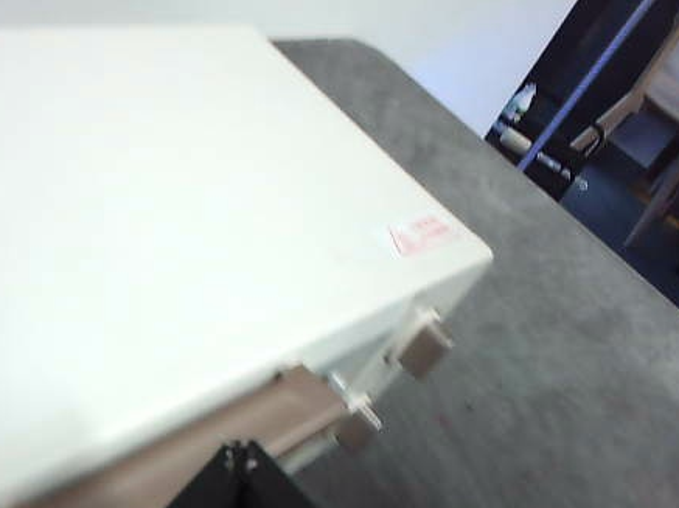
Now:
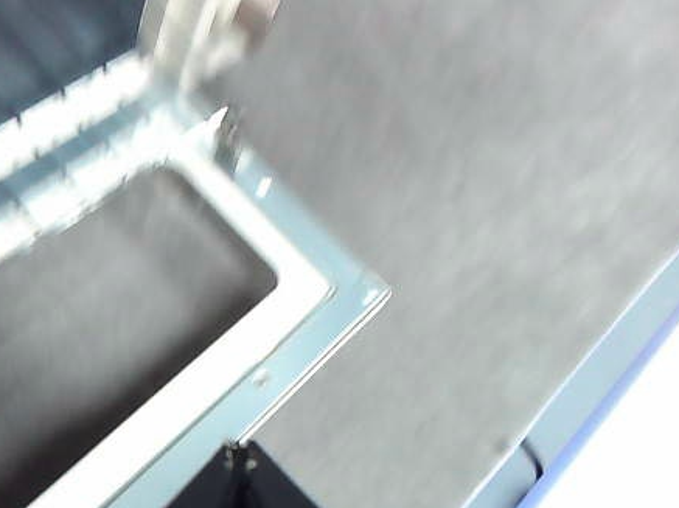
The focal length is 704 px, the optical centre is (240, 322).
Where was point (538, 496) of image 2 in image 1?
out of view
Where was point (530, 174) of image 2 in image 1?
out of view
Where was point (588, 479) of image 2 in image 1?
out of view
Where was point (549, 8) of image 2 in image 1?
[578, 404]
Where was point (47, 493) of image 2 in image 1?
out of view
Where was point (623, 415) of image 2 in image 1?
out of view
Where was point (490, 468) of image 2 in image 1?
out of view
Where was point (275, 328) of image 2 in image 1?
out of view
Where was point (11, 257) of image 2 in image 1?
out of view
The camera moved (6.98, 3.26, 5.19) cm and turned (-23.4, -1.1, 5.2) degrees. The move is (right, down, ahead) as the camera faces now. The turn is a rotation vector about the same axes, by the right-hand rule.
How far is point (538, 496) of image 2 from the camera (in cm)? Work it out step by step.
In image 1: out of view, so can't triangulate
Depth ≈ 40.2 cm
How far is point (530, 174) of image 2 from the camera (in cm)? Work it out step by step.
In image 1: out of view, so can't triangulate
Depth ≈ 48.5 cm
